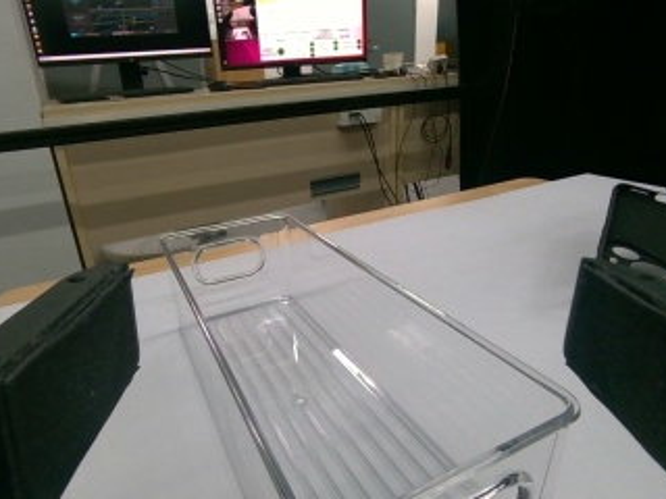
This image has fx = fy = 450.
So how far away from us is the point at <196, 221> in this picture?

1495 mm

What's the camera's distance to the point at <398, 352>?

241 mm

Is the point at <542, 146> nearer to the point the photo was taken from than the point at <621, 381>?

no

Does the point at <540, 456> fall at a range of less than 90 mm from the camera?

no

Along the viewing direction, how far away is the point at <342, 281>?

283 mm

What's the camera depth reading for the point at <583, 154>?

1438 mm

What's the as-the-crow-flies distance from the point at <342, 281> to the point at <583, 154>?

1420 mm

